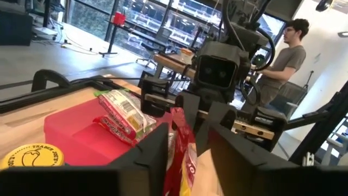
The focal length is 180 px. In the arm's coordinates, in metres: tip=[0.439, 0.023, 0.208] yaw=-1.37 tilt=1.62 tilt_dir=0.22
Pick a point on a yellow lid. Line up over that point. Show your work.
Yellow lid: at (30, 157)
Spot straight below the gripper: (181, 150)
Offset right in the image ≈ -0.120 m
Offset up in the image ≈ 0.044 m (as if seen from straight overhead; perspective puts the point's pixel below the landing spot)
Image right, in the arm's axes = (cos(yaw), sin(yaw)) = (cos(-1.37), sin(-1.37)) = (0.199, -0.980)
Image up, in the arm's axes = (-sin(yaw), cos(yaw)) = (0.980, 0.199)
Move = offset right × image right + offset up × image up = -0.120 × (0.199, -0.980) + 0.044 × (0.980, 0.199) = (0.019, 0.126) m
New position = tip + move = (0.439, 0.023) + (0.019, 0.126) = (0.458, 0.149) m
Length of the move = √(0.019² + 0.126²) = 0.127 m
Lined up already (within 0.02 m)? 0.127 ≥ 0.02, so no
